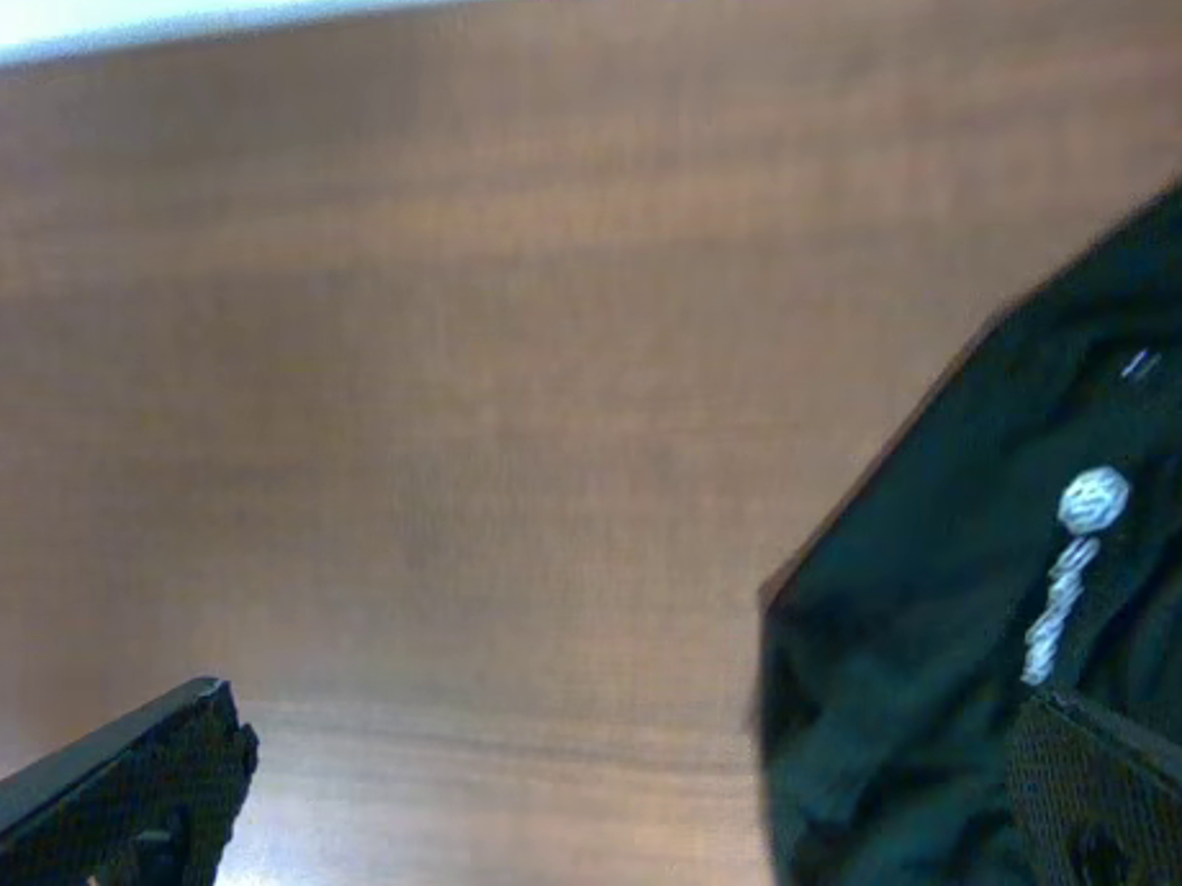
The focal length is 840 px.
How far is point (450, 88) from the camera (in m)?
0.45
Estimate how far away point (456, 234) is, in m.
0.44
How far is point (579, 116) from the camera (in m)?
0.43
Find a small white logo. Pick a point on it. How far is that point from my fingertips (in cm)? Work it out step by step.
Where the fingertips would meet: pixel (625, 727), depth ≈ 9.5 cm
Small white logo: pixel (1093, 496), depth ≈ 36.1 cm
Forward = object depth - fingertip depth = 36.1 - 9.5 = 26.6 cm
Right of the fingertips ≈ 20.3 cm
Down from the fingertips ≈ -0.2 cm
Total distance = √(forward² + right² + down²) = √(26.6² + 20.3² + (-0.2)²) = 33.5 cm
